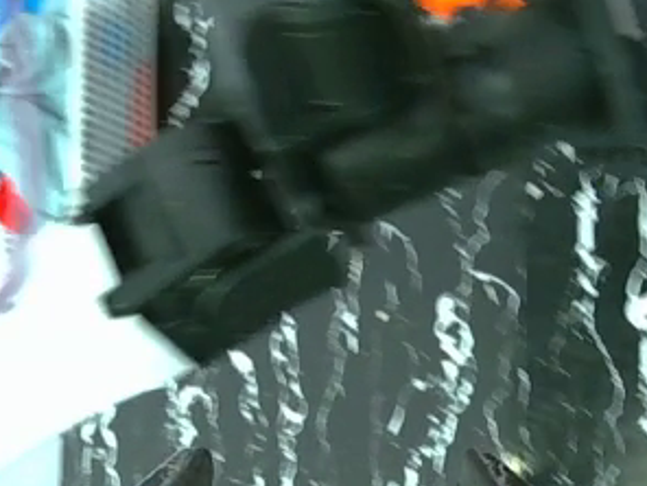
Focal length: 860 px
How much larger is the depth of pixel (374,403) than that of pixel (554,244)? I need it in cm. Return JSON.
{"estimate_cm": 8.4}
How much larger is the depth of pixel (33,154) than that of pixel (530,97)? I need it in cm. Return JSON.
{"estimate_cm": 44.7}
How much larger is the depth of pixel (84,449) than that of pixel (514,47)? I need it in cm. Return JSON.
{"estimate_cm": 54.7}
